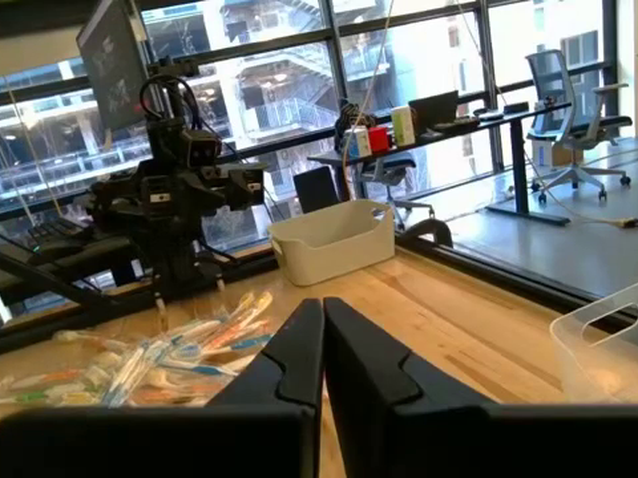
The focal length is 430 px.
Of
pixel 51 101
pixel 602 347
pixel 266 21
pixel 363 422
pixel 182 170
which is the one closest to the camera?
pixel 363 422

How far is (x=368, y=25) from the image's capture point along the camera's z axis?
3.705 m

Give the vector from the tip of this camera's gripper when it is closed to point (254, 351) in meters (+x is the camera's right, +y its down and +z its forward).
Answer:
(-0.078, 0.113, 0.389)

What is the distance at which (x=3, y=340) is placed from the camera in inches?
25.53

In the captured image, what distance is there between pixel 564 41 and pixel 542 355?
185.47 inches

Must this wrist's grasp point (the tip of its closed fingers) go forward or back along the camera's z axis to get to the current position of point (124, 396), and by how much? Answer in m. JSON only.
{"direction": "forward", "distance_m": 0.300}

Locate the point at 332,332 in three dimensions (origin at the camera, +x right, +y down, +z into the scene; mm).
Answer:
(3, 18, 85)

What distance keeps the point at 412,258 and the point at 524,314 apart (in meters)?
0.235

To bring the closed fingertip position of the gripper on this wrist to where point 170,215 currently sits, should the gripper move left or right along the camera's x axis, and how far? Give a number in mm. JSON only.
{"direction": "left", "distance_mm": 199}

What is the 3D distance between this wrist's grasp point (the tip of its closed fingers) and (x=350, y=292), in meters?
0.512

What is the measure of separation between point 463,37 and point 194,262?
395.5cm

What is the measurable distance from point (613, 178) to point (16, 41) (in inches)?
188.71

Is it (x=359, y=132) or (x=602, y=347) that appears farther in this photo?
(x=359, y=132)

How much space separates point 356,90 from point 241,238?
1.624m

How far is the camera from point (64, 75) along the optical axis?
312.3cm

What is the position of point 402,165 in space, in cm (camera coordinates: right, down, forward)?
(66.9, -60.2, 357.9)

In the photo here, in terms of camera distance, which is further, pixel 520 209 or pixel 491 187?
pixel 491 187

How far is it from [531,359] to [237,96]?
138.28 inches

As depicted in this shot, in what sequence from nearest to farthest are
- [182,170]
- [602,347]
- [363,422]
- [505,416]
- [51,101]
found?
[505,416], [363,422], [602,347], [182,170], [51,101]

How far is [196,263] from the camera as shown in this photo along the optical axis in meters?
0.742

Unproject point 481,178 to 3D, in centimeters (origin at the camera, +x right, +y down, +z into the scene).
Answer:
(147.6, -55.2, 405.4)

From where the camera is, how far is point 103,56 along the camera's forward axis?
1125 mm

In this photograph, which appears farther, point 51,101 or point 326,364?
point 51,101

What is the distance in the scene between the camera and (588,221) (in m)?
3.003

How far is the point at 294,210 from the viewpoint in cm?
381.1

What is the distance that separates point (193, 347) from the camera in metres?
0.501

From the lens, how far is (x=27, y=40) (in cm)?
301.2
